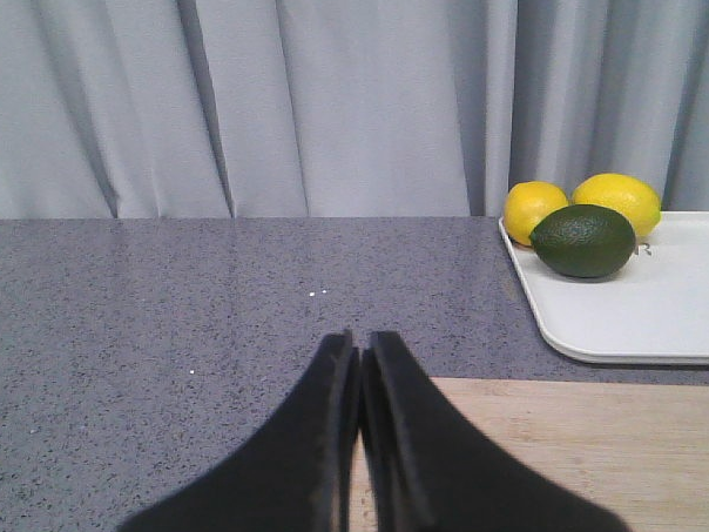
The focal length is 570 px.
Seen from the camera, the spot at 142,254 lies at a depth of 60.4 centimeters.
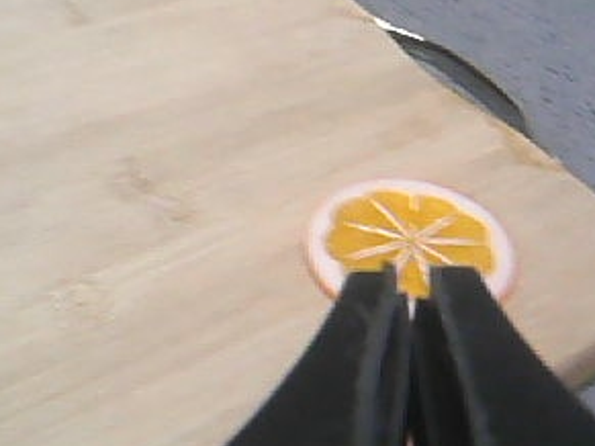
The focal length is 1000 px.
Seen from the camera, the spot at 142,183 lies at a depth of 30.8 centimeters.
